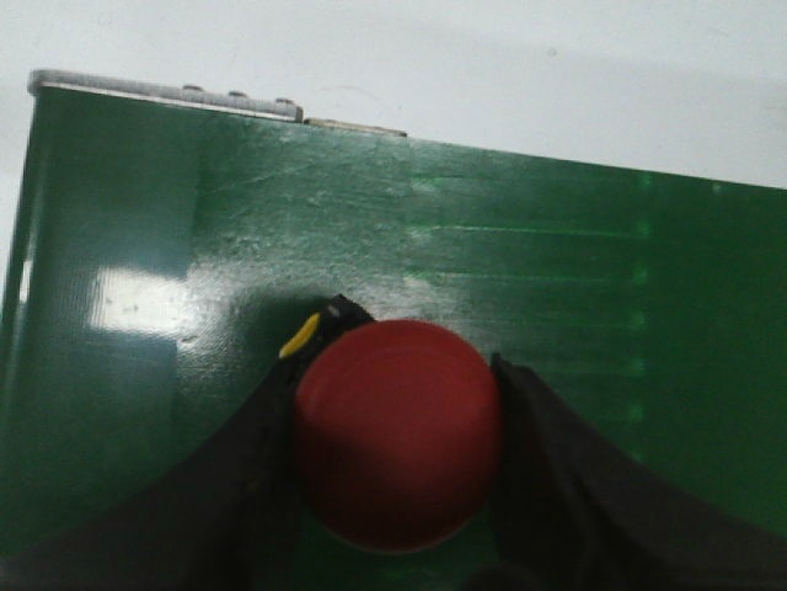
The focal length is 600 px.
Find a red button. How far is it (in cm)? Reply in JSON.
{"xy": [396, 431], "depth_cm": 10.3}
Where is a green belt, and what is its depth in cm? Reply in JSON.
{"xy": [553, 283], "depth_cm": 19.3}
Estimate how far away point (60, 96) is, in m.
0.176
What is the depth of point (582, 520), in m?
0.076
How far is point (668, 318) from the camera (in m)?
0.197
